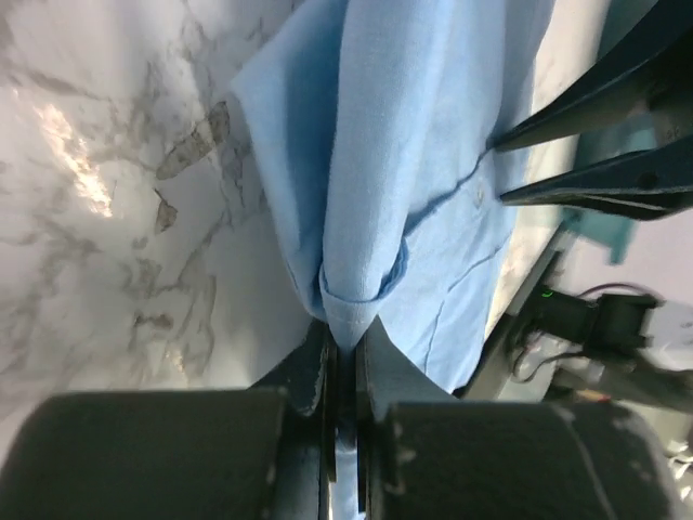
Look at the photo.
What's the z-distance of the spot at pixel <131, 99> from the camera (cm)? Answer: Somewhere near 9.6 centimetres.
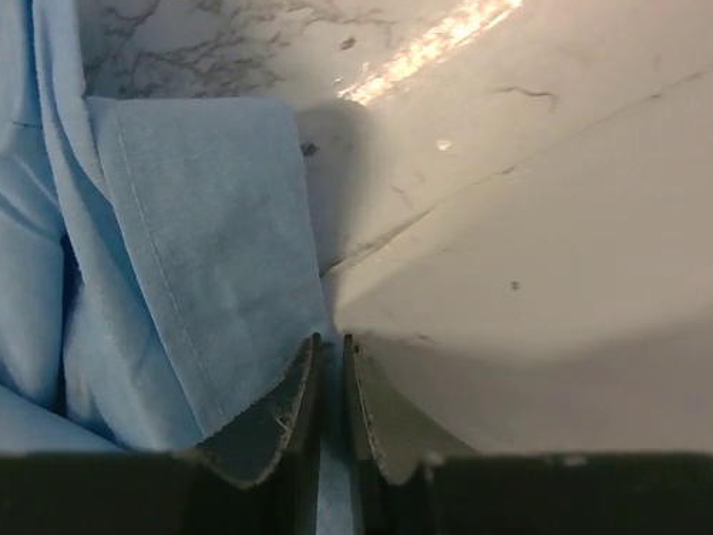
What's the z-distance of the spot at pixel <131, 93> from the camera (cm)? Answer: Somewhere near 17.0 centimetres.
